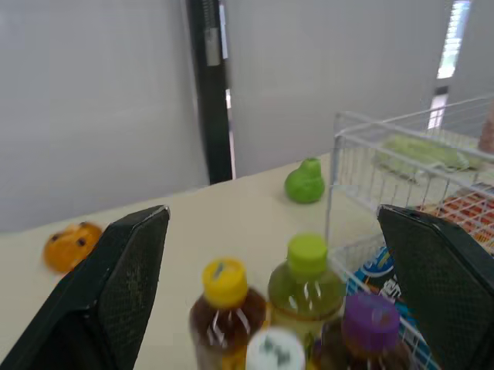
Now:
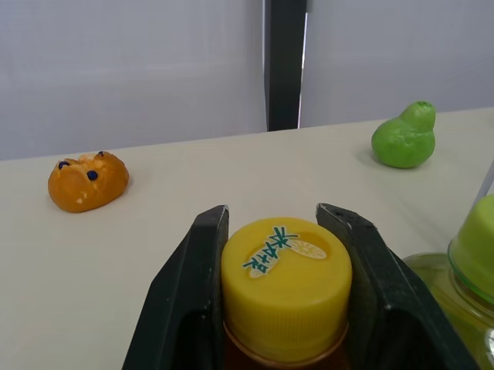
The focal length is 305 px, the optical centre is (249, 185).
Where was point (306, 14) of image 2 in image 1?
[227, 91]
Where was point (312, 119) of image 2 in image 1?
[243, 167]
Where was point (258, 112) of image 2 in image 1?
[199, 167]
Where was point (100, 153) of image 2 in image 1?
[83, 223]
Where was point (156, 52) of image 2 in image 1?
[109, 130]
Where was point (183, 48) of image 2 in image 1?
[131, 125]
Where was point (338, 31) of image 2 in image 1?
[253, 100]
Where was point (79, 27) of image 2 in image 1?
[42, 118]
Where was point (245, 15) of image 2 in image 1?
[180, 95]
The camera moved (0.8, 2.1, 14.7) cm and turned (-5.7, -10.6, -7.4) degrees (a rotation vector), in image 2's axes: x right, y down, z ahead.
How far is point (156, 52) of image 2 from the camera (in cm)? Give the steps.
Match in image 1: (109, 130)
Lens distortion: small
Corrected for the turn = (109, 130) rotated by (5.7, 10.6, 7.4) degrees = (180, 89)
Parallax in y = 89 - 52 = 37 px
Pixels from centre = 89 - 185 = -96 px
Depth = (focal length × move down - pixels from centre × move ahead) / parallax = (305 × 2.1 - (-96) × 14.7) / 37 = (640.5 - (-1411.2)) / 37 = 2051.7 / 37 = 55.5 cm
